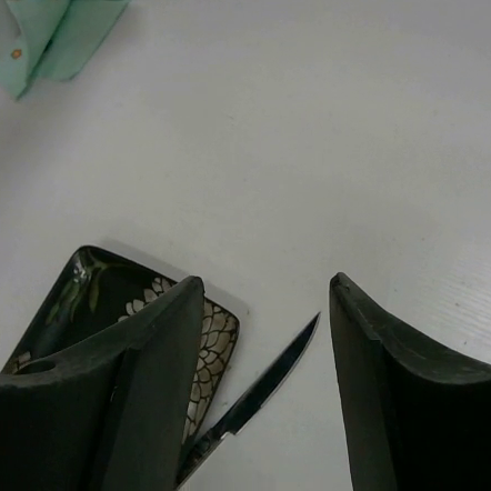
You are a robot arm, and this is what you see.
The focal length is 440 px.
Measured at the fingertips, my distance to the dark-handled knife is 21.7 centimetres.
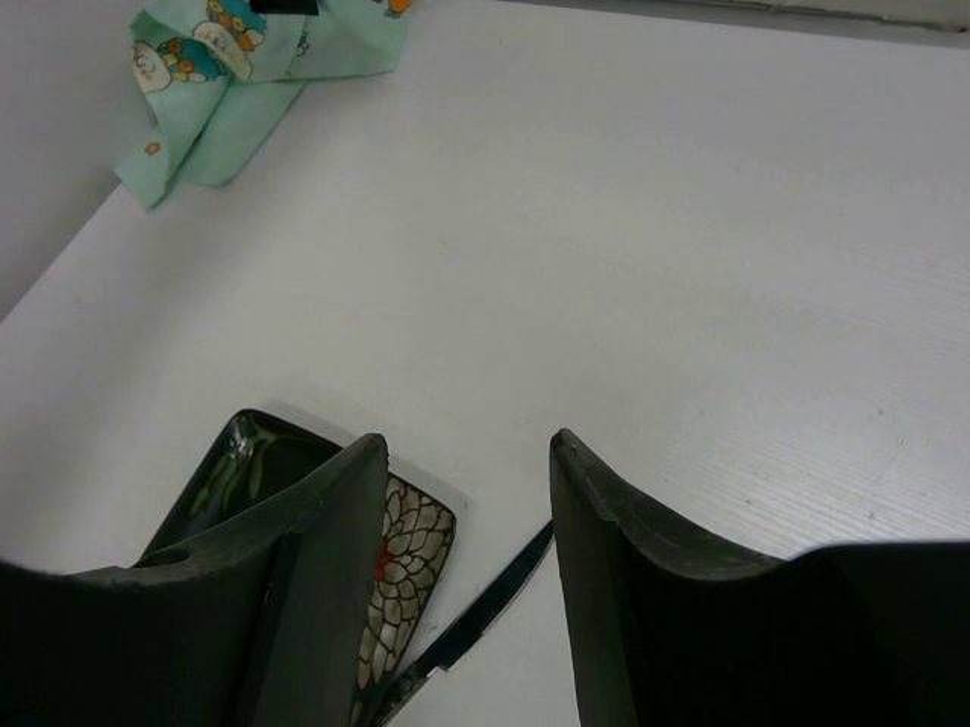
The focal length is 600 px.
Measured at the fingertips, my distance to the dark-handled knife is 22.9 centimetres.
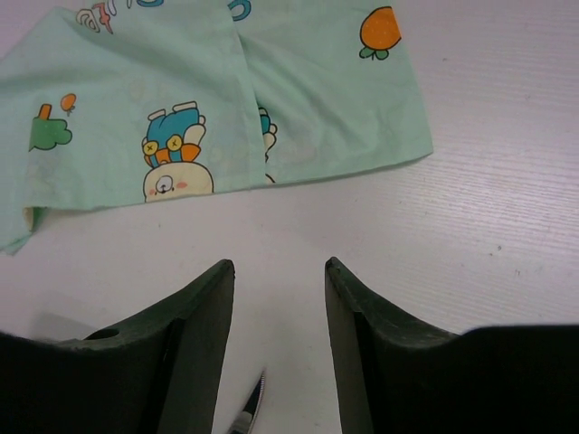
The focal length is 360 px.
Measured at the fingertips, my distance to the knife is 16.6 centimetres.
